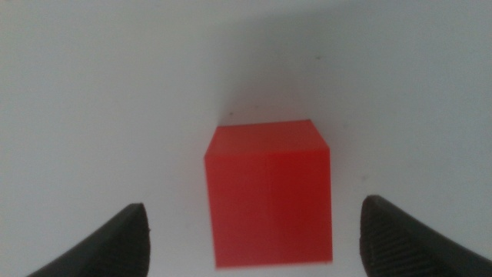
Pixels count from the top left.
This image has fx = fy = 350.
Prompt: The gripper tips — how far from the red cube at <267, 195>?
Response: ~2.2 centimeters

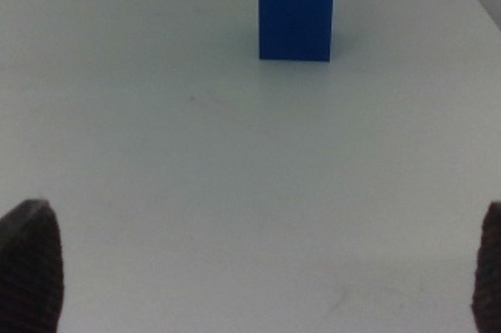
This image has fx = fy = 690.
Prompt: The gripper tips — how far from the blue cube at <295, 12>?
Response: ~35.9 centimeters

